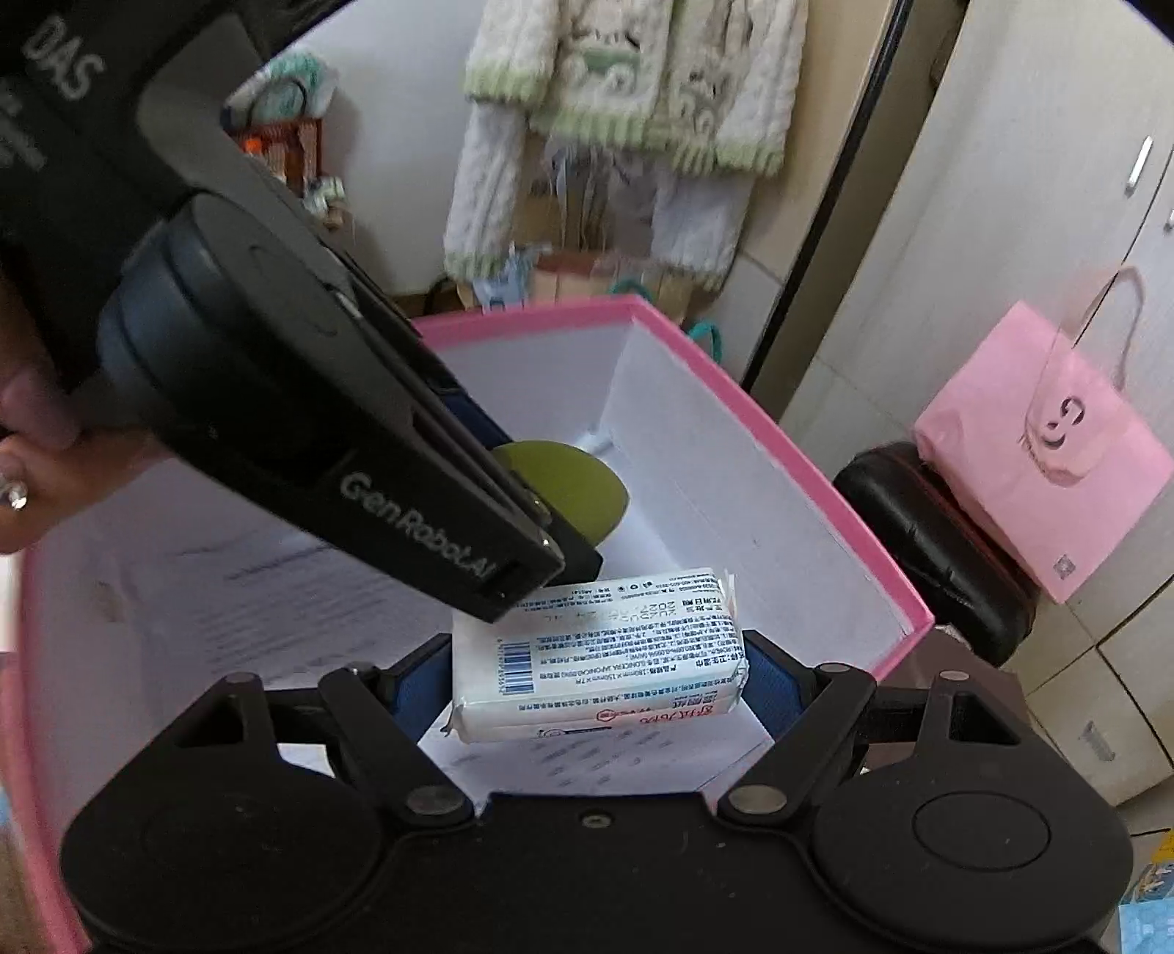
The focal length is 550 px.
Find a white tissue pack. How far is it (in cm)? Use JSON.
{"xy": [599, 646], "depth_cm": 12.5}
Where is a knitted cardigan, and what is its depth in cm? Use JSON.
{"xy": [632, 96], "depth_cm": 64.5}
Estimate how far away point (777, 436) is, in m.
0.216
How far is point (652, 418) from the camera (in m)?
0.281
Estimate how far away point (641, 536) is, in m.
0.303
